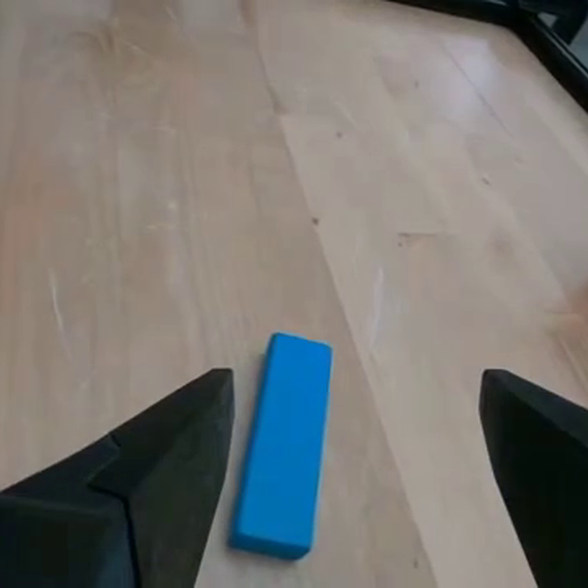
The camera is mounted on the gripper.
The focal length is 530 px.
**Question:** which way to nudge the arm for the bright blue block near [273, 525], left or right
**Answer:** left

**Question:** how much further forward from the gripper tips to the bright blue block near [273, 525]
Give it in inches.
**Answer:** 1.2

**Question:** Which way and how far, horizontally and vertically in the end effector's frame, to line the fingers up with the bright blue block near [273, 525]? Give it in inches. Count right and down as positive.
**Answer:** (-0.8, 2.6)

